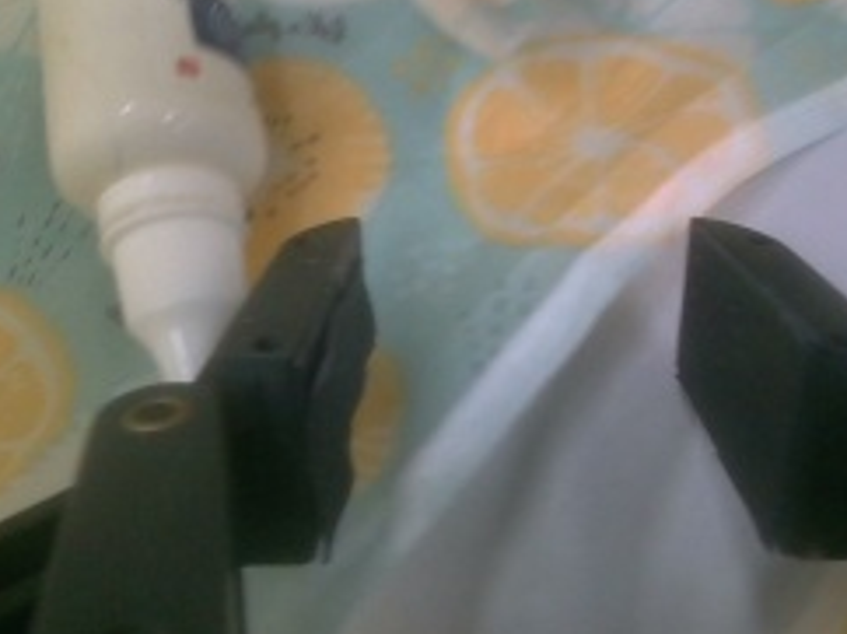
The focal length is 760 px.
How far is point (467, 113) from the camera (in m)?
0.13
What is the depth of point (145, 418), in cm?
6.3
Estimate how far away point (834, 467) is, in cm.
7.1
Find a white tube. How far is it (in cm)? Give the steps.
Location: (138, 117)
Edge pixels: (51, 150), (264, 134)
Apparent size = sqrt((264 - 51)^2 + (150 - 134)^2) = 214 px
Physical size: about 3.0 cm
Distance = focal length * physical size / apparent size = 760 * 3.0 / 214 = 10.7 cm
